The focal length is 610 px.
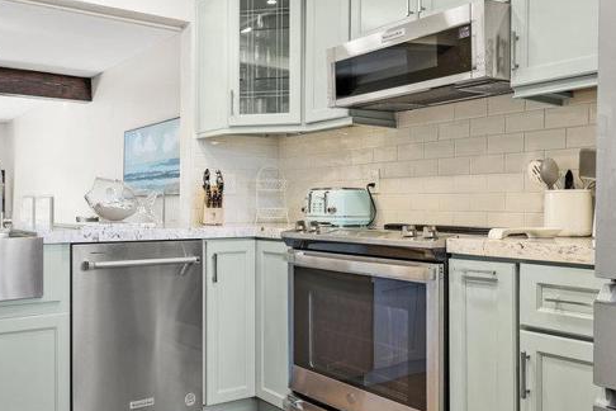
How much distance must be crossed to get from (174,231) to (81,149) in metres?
3.93

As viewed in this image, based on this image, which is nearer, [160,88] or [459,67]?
[459,67]

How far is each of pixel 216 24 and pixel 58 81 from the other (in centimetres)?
343

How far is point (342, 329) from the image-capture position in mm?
2486

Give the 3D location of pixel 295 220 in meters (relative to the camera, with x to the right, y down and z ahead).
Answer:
(-0.09, 0.08, 3.53)

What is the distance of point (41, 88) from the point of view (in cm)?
584

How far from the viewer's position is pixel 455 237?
2116 millimetres

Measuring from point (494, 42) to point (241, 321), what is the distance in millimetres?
1659

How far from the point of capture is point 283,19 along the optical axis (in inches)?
124

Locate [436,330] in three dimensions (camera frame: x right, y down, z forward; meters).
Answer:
(0.41, 0.42, 2.13)

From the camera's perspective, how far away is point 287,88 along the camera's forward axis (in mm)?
3126

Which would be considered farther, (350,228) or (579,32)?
(350,228)

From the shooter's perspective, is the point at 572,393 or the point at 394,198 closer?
the point at 572,393

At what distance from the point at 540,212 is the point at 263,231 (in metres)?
1.21

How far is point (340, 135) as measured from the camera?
3254 mm

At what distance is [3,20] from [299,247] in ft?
10.1

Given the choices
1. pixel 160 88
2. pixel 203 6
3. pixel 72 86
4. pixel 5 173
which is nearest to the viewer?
pixel 203 6

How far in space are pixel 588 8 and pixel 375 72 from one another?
32.0 inches

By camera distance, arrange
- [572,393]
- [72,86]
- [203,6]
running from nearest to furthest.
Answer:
[572,393] < [203,6] < [72,86]

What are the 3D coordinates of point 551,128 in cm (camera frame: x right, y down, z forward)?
(87, -28, 242)

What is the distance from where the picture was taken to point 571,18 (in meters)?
2.11

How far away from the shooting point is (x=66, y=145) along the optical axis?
6.57 meters

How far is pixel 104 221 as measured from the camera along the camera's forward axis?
322 centimetres
